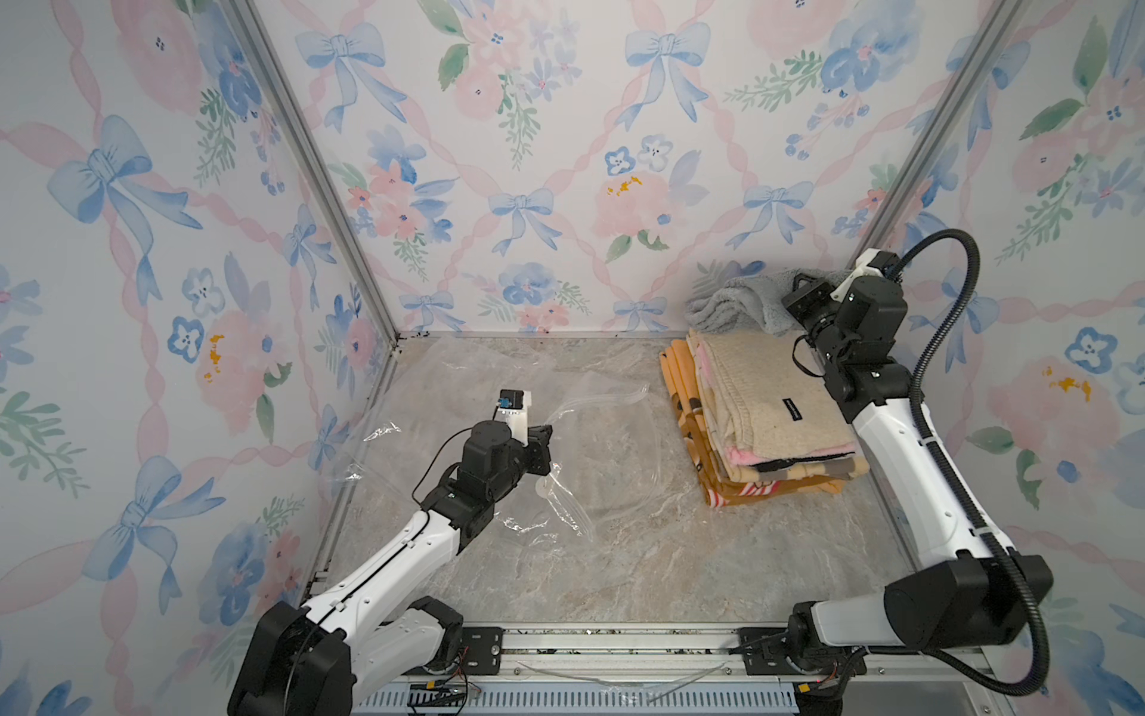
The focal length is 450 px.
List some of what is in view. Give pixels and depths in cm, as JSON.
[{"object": "yellow grey checked blanket", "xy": [825, 471], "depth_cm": 87.5}, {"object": "orange cartoon print blanket", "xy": [694, 430], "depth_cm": 100.4}, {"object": "pink fleece blanket", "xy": [719, 425], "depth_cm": 87.6}]
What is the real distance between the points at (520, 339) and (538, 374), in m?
0.142
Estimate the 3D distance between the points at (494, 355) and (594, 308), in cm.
29.9
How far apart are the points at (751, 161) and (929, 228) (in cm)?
37.6
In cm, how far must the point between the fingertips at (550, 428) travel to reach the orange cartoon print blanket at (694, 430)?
36.2
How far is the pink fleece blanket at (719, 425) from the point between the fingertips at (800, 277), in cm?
30.6
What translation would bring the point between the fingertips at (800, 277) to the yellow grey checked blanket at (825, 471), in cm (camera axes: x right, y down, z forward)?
11.6, 35.0, 13.6
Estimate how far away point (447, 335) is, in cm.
125.2
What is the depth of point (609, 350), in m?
1.210
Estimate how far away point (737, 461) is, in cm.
85.6
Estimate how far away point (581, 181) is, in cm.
94.5
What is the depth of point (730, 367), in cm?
92.7
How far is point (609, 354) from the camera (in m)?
1.199
